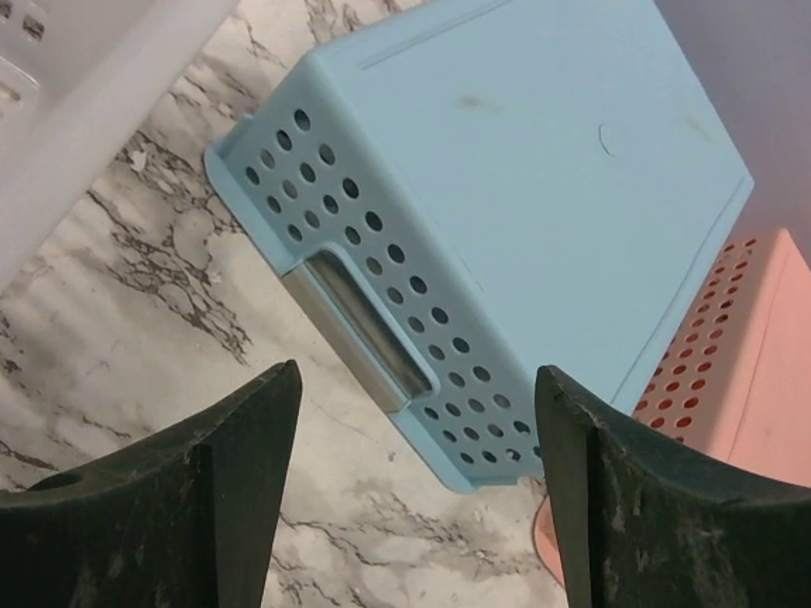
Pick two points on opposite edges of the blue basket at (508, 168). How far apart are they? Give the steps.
Real size: about 18.6 cm
Opposite edges: (385, 21), (640, 394)
Size in pixels = sqrt((640 - 385)^2 + (394 - 21)^2) = 452 px
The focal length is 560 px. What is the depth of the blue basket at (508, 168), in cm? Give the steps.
Distance from the camera = focal length * real size / size in pixels = 560 * 18.6 / 452 = 23.0 cm
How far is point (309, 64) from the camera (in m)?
0.185
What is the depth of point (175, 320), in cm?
21.7
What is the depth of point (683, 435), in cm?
28.8
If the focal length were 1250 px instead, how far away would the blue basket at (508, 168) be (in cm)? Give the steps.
Distance from the camera = focal length * real size / size in pixels = 1250 * 18.6 / 452 = 51.4 cm
